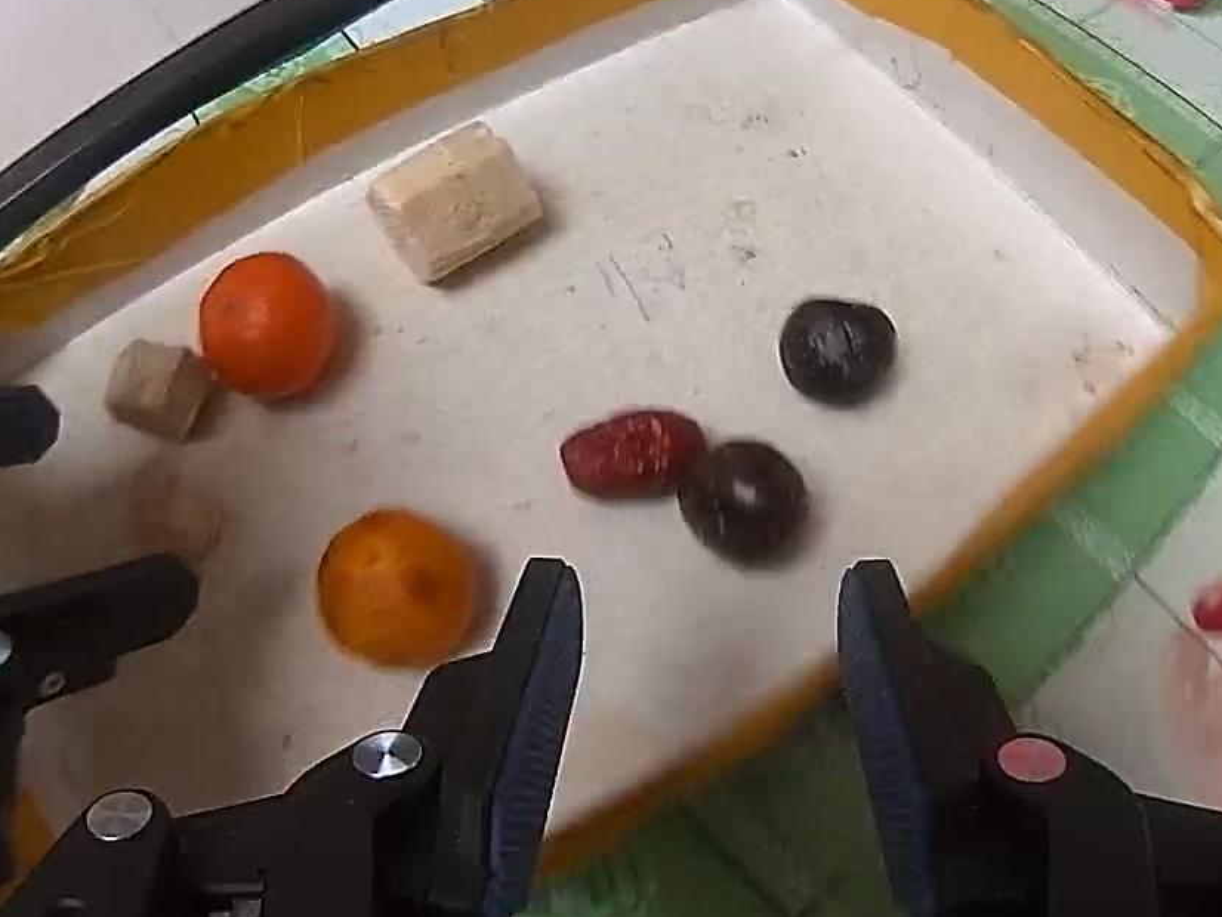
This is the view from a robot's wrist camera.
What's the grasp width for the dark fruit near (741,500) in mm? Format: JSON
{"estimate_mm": 26}
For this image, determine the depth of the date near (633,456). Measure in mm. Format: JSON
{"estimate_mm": 187}
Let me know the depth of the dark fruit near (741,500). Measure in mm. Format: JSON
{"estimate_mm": 175}
